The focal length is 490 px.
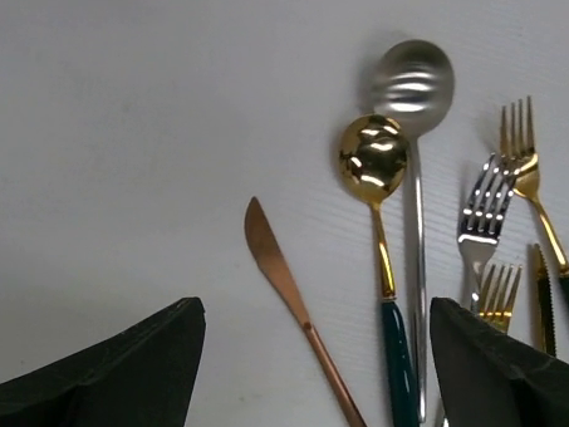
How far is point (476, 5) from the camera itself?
29.0cm

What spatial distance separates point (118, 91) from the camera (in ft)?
0.876

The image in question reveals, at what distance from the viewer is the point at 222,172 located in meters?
0.268

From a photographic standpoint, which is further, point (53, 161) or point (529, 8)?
point (529, 8)

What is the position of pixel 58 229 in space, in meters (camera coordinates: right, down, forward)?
(-0.113, 0.009, 0.259)

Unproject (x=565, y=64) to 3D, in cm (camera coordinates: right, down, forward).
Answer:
(17.3, -9.2, 29.3)

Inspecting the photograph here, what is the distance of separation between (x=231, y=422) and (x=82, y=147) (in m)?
0.162

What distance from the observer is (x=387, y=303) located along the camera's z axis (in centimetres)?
26.5

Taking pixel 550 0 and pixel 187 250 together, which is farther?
pixel 550 0

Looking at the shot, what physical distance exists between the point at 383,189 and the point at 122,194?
0.445 ft

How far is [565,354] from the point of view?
27.9 cm

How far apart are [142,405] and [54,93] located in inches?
8.20

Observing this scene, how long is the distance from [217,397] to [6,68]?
7.77 inches

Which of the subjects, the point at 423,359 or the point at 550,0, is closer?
the point at 423,359

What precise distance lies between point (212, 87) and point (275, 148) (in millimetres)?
46

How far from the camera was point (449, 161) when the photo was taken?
0.281 metres

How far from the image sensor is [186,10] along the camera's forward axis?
0.898 feet

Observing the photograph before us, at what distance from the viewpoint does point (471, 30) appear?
28.9 cm

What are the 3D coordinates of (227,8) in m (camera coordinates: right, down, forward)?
(-0.029, -0.109, 0.276)

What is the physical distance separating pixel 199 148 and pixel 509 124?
0.591 feet

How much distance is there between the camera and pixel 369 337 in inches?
10.56
